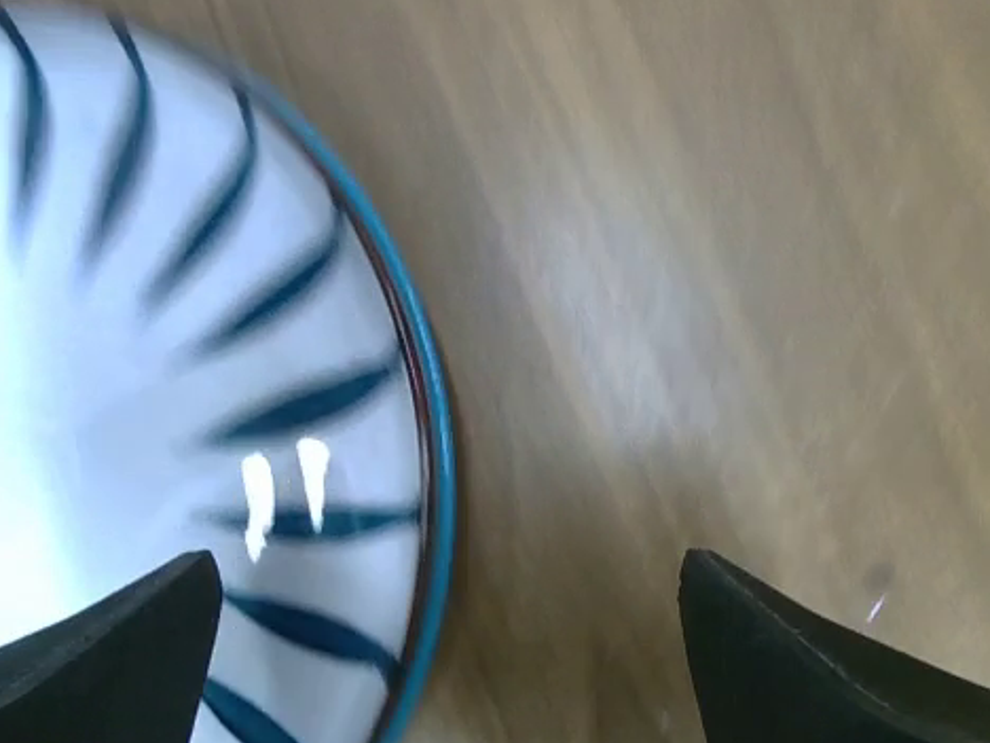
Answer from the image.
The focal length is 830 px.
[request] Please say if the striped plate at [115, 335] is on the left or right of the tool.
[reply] It's left for the striped plate.
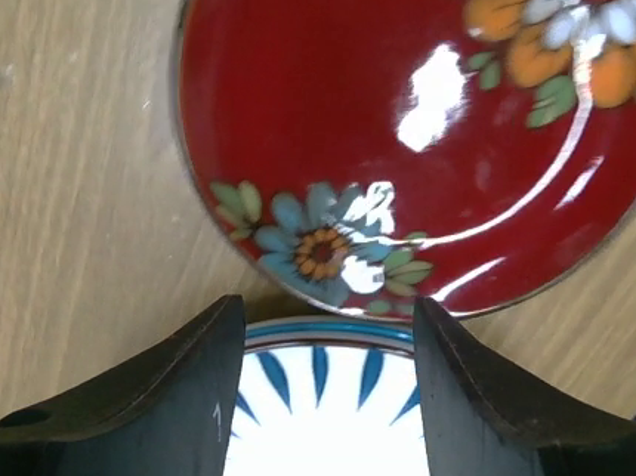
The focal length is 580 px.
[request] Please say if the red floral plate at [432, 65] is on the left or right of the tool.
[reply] It's right for the red floral plate.
